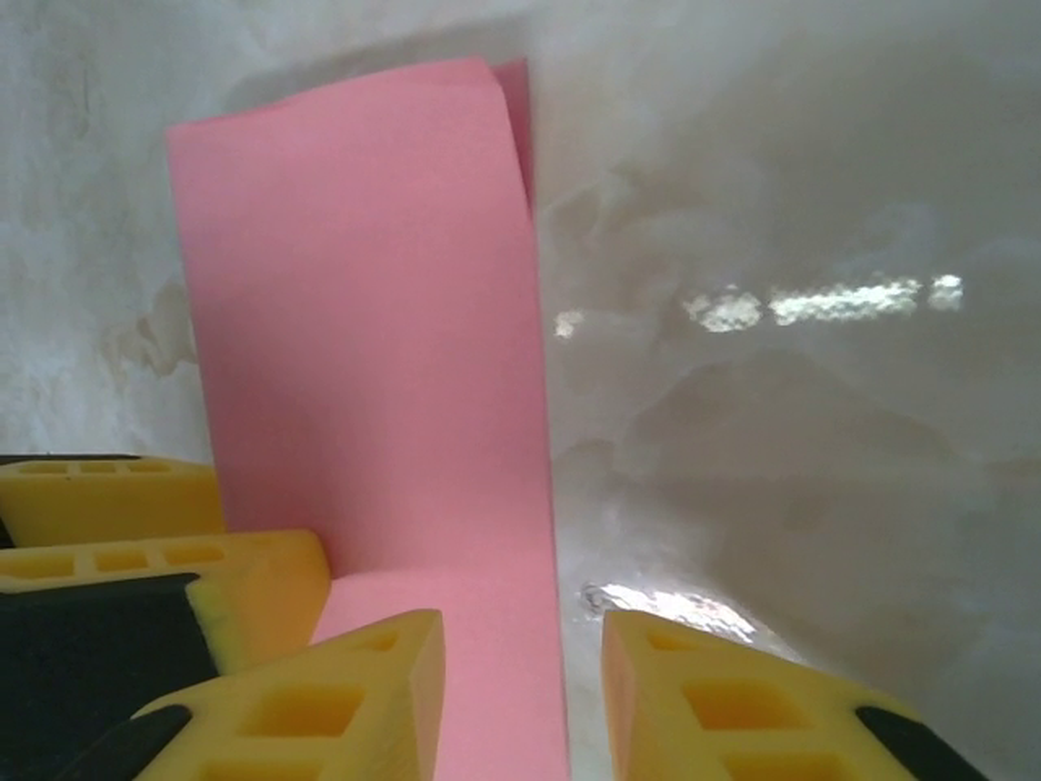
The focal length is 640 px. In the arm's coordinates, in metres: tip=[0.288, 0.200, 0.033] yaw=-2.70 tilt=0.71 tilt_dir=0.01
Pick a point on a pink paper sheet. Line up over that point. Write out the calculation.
Pink paper sheet: at (355, 220)
Where the gripper would land: (611, 578)
Offset right in the image: about -0.058 m
Offset up in the image: about 0.065 m
Image right, in the arm's axes = (cos(yaw), sin(yaw)) = (cos(-2.70), sin(-2.70)) = (-0.904, -0.427)
Image up, in the arm's axes = (-sin(yaw), cos(yaw)) = (0.427, -0.904)
Move = offset right * image right + offset up * image up = -0.058 * (-0.904, -0.427) + 0.065 * (0.427, -0.904) = (0.080, -0.034) m
New position = tip + move = (0.288, 0.200) + (0.080, -0.034) = (0.368, 0.166) m
Distance to move = sqrt(0.080^2 + (-0.034)^2) = 0.087 m
Lined up to begin with (within 0.02 m)? 0.087 >= 0.02, so no
